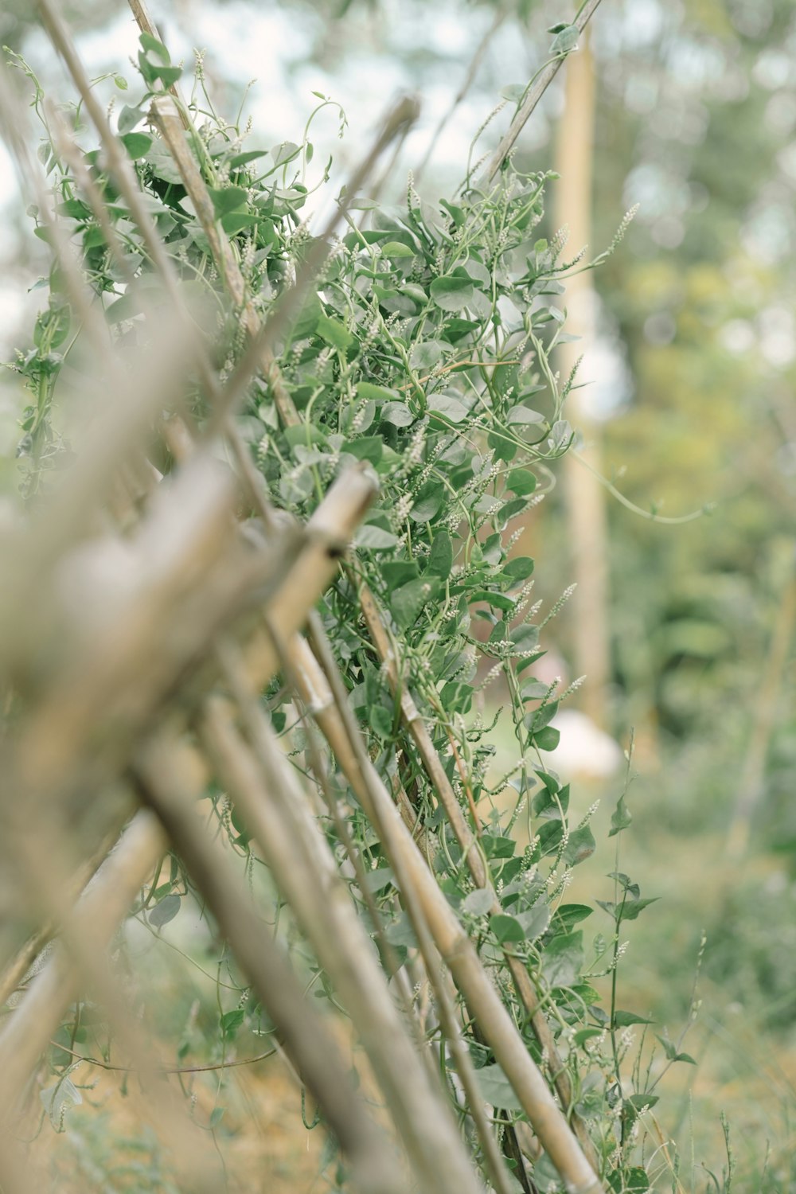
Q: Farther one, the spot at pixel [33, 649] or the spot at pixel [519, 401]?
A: spot at pixel [519, 401]
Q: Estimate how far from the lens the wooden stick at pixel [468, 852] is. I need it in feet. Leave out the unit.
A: 6.4
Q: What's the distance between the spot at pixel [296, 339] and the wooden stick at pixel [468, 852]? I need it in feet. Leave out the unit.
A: 2.4
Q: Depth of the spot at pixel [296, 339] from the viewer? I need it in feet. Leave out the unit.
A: 6.3
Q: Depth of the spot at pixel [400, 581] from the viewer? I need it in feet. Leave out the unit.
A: 6.3
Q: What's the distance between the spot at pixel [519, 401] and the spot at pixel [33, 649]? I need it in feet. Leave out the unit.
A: 2.4
